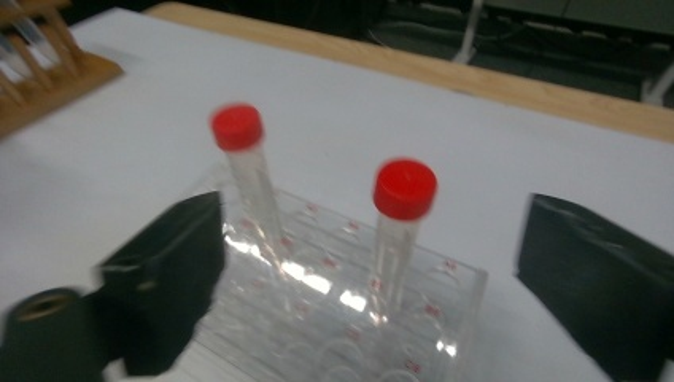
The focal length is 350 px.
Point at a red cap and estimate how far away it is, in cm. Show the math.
Position in the image: (406, 187)
Edges: (375, 189), (436, 189)
Size in pixels = 436 - 375 = 61 px
Actual size ≈ 1.9 cm
Depth = focal length * actual size / size in pixels = 350 * 1.9 / 61 = 10.9 cm
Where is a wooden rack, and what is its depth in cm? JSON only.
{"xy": [35, 94], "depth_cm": 35.7}
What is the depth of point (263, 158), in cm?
15.6
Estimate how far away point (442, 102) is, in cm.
35.7
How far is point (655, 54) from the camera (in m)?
1.593
